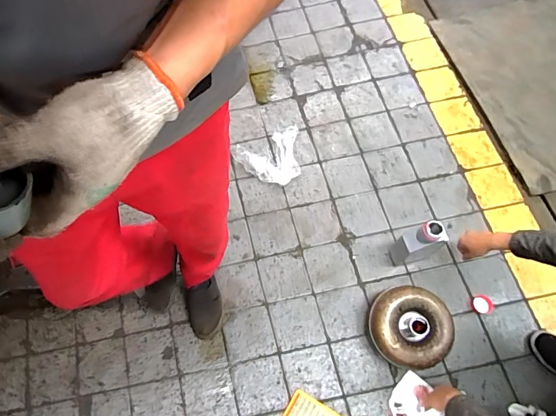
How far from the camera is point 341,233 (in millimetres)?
1355

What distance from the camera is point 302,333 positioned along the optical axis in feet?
3.95

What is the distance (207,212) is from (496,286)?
1015mm

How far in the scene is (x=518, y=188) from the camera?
58.43 inches

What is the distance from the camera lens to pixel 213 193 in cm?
66.0

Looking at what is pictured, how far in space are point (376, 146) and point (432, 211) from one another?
1.004ft

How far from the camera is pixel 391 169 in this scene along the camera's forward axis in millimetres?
1486

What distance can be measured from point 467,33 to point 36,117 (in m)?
1.93

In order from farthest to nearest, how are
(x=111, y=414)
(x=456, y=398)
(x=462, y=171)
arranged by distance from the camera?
1. (x=462, y=171)
2. (x=111, y=414)
3. (x=456, y=398)

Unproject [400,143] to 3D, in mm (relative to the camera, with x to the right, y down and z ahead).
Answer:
(430, -227, 1532)

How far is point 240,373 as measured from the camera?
1.14 m

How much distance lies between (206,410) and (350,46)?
58.35 inches

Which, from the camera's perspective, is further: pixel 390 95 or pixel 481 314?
pixel 390 95

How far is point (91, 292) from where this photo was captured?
0.69 m

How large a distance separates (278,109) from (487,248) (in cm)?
85.4

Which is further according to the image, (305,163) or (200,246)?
(305,163)

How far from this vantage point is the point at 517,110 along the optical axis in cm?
164.6

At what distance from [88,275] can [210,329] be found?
0.56m

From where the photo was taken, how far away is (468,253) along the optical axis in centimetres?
123.5

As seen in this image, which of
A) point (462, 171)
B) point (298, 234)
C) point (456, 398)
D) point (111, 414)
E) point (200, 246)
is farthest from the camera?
point (462, 171)

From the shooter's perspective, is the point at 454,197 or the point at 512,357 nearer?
the point at 512,357

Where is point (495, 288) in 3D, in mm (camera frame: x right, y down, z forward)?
(651, 254, 1298)

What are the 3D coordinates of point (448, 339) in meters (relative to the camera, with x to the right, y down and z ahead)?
(0.467, 0.373, 1.157)
